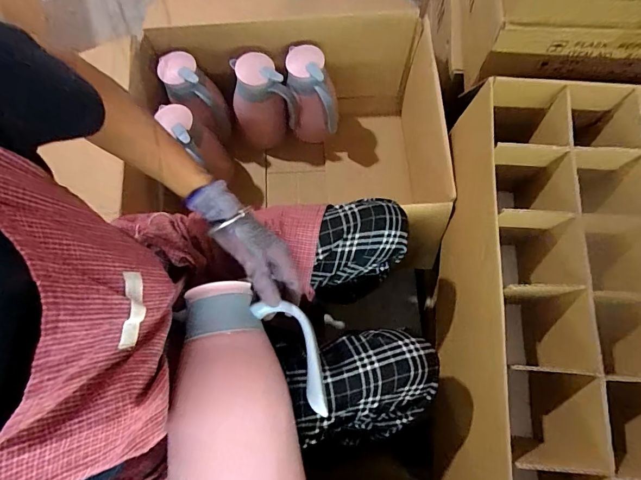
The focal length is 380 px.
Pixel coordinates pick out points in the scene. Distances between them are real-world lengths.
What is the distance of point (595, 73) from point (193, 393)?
88.5cm

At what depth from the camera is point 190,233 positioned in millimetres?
549

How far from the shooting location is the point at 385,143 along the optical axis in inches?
41.20

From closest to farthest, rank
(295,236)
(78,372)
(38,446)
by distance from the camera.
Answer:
(38,446)
(78,372)
(295,236)

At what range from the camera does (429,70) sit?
3.062ft

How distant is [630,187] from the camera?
2.072 feet

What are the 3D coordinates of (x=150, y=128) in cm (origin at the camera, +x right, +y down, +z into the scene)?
(-17.9, -11.7, 40.1)

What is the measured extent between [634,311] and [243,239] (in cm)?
61.3

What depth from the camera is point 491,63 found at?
0.747 m

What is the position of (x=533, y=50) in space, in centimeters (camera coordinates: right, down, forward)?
(38.7, -34.4, 69.2)

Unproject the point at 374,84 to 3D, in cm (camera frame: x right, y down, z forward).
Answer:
(14.7, -42.1, 103.4)

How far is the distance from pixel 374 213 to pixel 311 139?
0.571m

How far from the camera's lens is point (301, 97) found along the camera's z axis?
89.3 centimetres

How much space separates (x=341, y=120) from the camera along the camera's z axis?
1.025m

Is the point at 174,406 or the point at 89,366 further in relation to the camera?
the point at 174,406

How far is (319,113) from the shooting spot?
93.2 cm

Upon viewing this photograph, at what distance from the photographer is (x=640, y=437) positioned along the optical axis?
1.806 ft

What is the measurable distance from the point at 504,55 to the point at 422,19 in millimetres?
211

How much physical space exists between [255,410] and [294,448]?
2.32 inches

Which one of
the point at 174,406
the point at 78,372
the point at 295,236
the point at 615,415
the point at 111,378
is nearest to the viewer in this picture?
the point at 78,372

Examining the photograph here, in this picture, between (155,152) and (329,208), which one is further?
(329,208)

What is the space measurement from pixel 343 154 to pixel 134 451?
2.809ft
